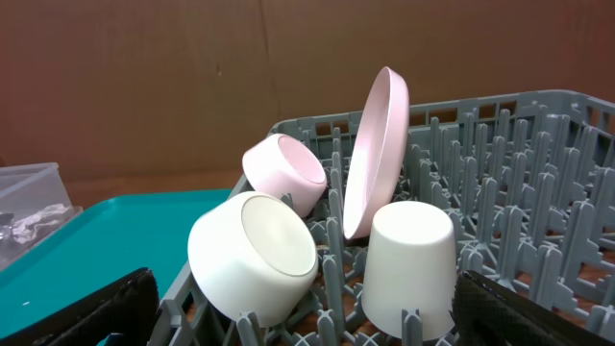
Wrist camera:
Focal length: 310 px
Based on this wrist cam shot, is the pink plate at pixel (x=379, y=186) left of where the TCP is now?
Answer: no
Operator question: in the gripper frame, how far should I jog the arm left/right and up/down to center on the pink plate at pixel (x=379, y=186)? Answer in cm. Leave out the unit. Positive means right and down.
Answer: 6.0, 4.8
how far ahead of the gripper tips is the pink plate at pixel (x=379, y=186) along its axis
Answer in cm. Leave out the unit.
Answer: 15.8
